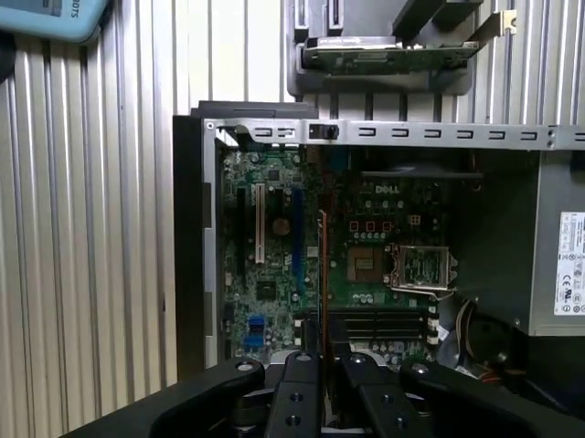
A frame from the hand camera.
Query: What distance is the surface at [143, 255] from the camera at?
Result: About 414mm
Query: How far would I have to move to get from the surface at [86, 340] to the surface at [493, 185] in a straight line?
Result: About 468mm
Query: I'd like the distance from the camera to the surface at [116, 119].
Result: About 400mm
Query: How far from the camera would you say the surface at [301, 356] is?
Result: About 120mm
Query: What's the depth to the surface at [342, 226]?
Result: About 402mm
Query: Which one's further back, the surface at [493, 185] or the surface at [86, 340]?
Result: The surface at [86, 340]
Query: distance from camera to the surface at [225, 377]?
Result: About 101mm
